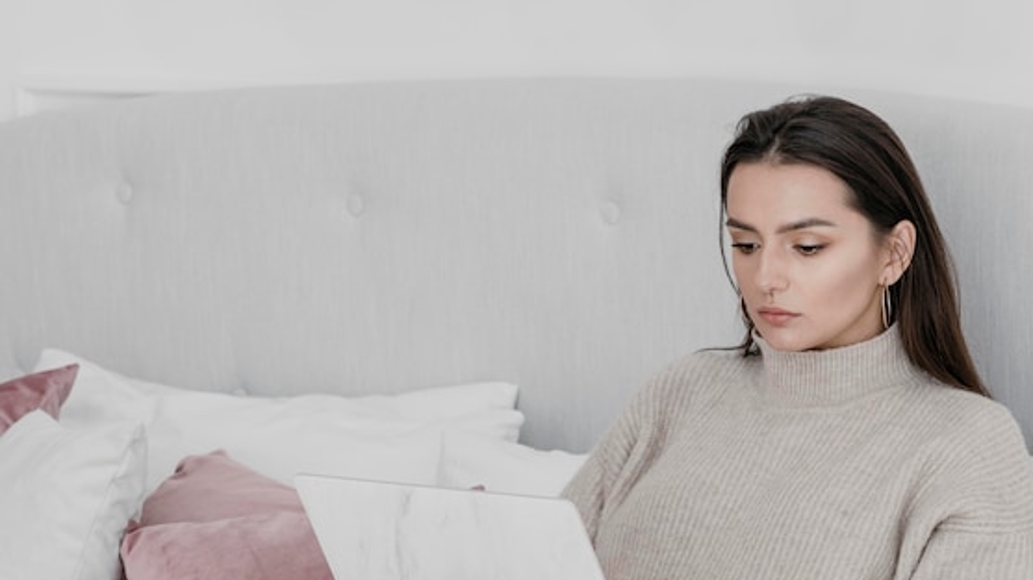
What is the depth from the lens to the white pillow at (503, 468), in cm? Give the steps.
Opposite edges: (442, 443), (584, 464)
True size across the line of sight ≈ 16.0 cm
Size in the image = √((584 - 442)² + (464 - 443)²) = 144 px
Focal length ≈ 2620 px
Depth = focal length × true size / size in the image = 2620 × 16.0 / 144 = 291.1 cm
